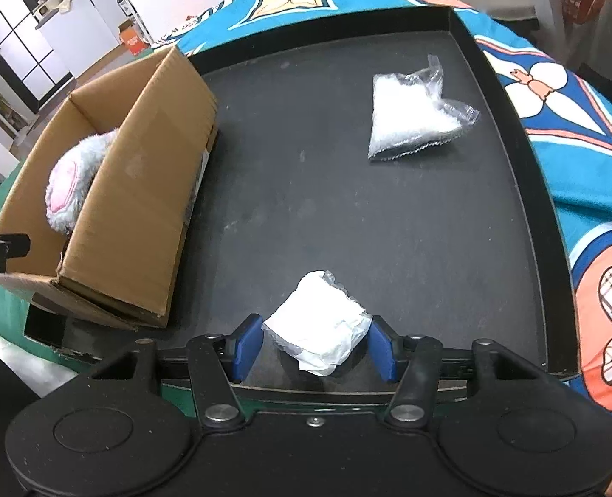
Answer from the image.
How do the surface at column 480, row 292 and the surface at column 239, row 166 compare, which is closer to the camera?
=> the surface at column 480, row 292
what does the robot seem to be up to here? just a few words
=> picking up items, maybe to put them in a box
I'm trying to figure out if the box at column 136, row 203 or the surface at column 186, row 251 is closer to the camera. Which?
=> the box at column 136, row 203
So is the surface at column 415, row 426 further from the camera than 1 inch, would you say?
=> yes
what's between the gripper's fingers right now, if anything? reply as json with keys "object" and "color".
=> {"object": "small crinkly packet", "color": "white"}
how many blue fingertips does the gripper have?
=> two
